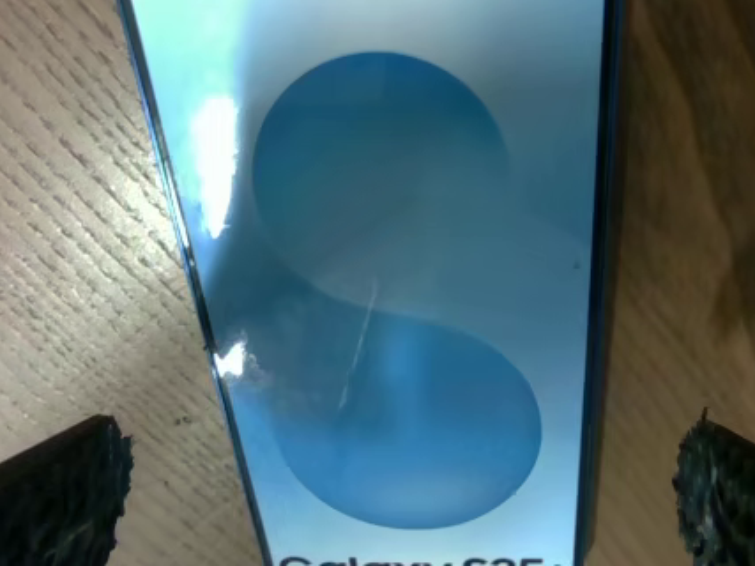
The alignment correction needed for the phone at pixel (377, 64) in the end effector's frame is 0.4 cm left and 5.8 cm up.
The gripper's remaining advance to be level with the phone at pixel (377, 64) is 2.4 cm.
